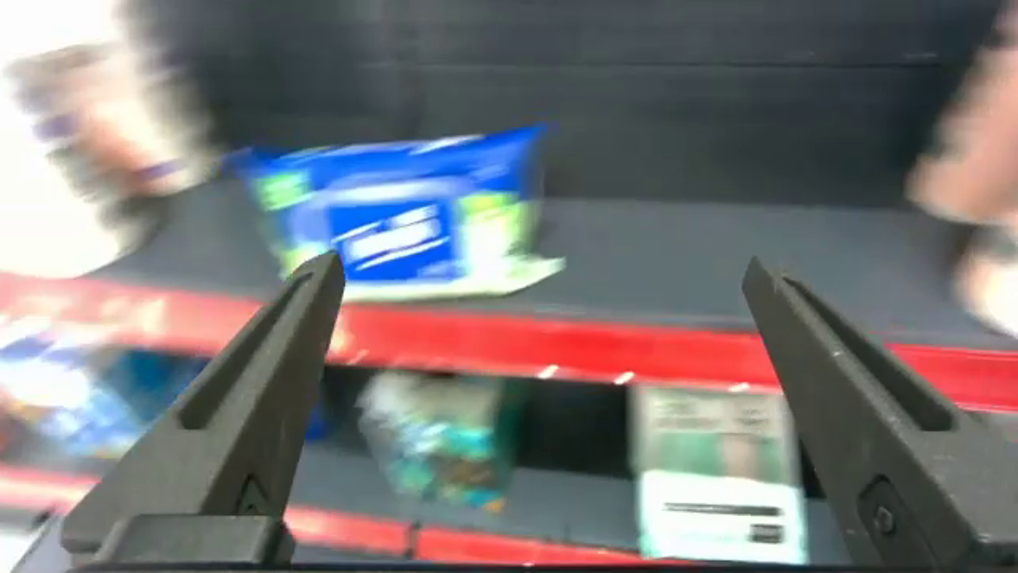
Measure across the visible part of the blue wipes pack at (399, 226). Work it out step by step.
Real size ≈ 10.3 cm
Endpoints: (392, 143), (405, 298)
Size in pixels = √((405 − 392)² + (298 − 143)²) = 156 px
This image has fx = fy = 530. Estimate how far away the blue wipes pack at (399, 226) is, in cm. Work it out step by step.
Depth = focal length × real size / size in pixels = 530 × 10.3 / 156 = 35.0 cm
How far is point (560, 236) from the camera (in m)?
0.414
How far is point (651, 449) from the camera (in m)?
0.623
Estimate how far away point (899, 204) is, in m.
0.423
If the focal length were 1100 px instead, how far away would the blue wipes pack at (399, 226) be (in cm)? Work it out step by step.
Depth = focal length × real size / size in pixels = 1100 × 10.3 / 156 = 72.6 cm
